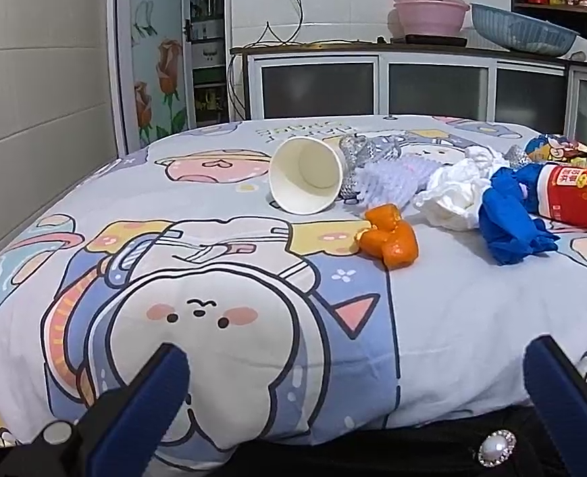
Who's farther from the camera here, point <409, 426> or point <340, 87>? I'd go with point <340, 87>.
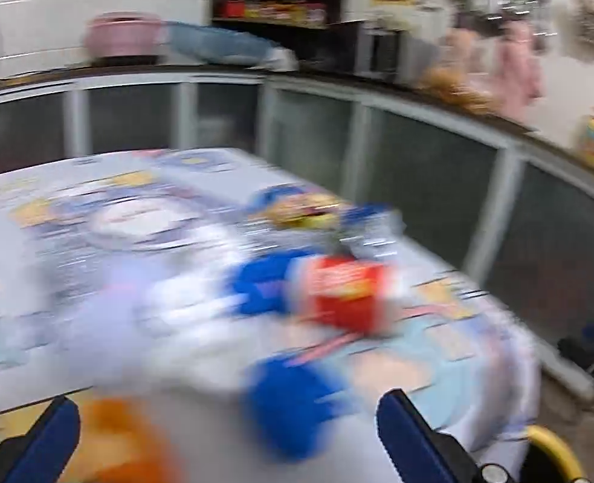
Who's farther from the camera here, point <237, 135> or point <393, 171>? I'd go with point <237, 135>.
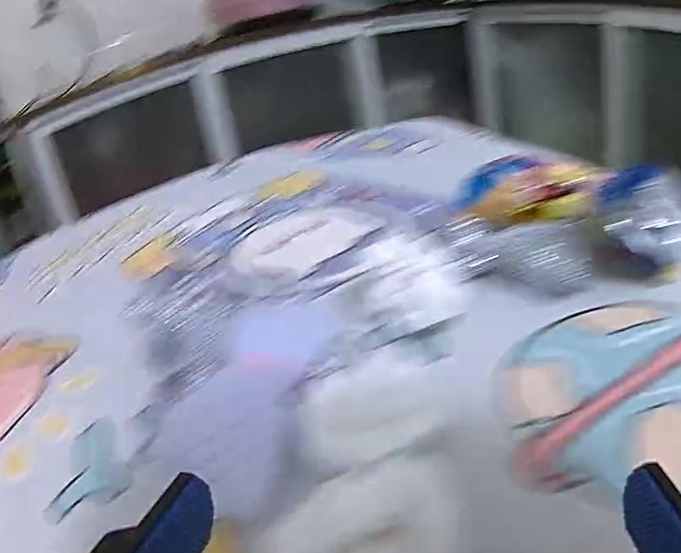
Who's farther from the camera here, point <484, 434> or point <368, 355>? I'd go with point <368, 355>.
